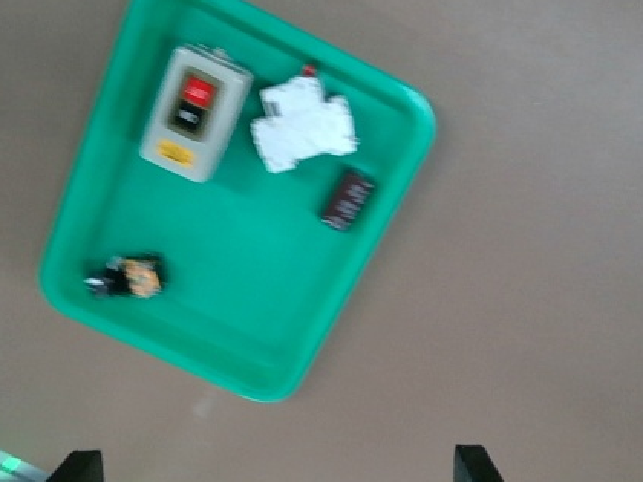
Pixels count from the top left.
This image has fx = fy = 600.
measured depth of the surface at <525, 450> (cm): 60.5
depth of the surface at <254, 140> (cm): 51.6
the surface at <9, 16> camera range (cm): 49.8
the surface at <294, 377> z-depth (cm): 56.9
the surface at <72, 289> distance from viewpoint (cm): 56.0
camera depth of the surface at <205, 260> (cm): 56.2
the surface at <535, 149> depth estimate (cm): 49.9
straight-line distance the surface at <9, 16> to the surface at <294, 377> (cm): 40.7
